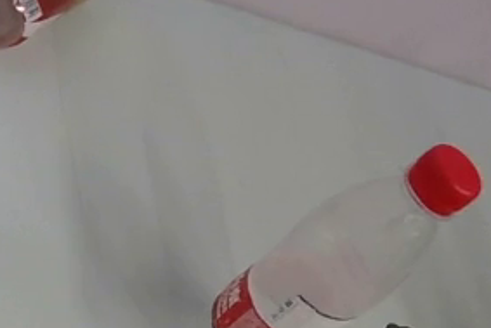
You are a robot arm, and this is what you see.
Question: Does the bright red cap fit in 4.2 cm of space side to side?
Answer: Yes.

Question: Q: distance between the bright red cap at (443, 176) and the bottle at (358, 245)?
Answer: Best guess: 5.5 cm.

